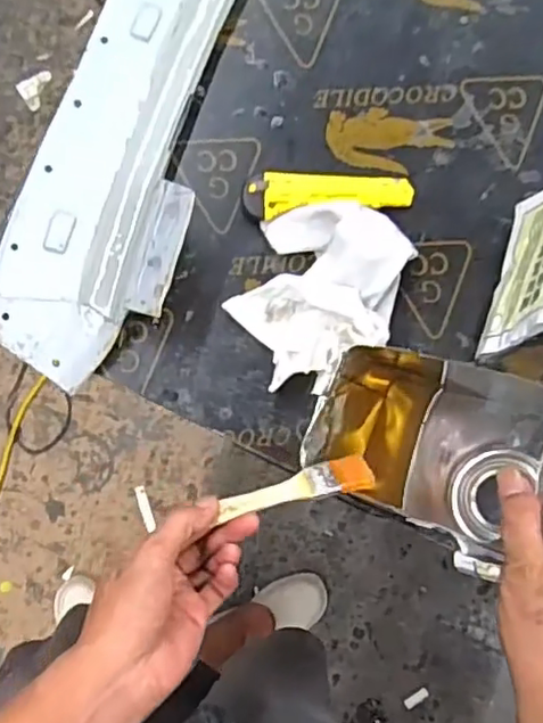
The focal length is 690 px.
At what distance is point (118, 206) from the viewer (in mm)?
573

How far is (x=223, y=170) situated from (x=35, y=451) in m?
0.953

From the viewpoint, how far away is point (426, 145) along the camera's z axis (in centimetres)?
61.9

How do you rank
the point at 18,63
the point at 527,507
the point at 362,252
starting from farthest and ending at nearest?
the point at 18,63 → the point at 362,252 → the point at 527,507

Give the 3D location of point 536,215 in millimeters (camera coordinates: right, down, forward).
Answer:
(210, -114, 564)

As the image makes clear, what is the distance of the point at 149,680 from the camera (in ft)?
1.218

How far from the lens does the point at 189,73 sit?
599 millimetres

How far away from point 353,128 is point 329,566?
984 millimetres

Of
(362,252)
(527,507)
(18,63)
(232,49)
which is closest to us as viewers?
(527,507)

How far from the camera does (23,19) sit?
4.973 feet

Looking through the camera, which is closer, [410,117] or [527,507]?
[527,507]

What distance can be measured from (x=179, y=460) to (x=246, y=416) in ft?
2.790

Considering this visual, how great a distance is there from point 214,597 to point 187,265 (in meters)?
0.276

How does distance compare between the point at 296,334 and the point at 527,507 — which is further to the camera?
the point at 296,334

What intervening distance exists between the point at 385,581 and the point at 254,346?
96.7cm

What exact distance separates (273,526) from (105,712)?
105.4 cm

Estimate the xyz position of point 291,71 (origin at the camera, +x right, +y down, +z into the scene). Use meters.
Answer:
(0.017, -0.254, 0.626)

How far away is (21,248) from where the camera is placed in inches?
22.06

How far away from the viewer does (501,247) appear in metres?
0.604

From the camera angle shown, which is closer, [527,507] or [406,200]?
[527,507]

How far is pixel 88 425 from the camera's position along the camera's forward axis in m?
1.386

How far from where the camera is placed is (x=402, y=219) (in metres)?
0.611

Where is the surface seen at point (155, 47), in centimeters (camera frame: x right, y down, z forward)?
(-10.0, -26.7, 60.3)
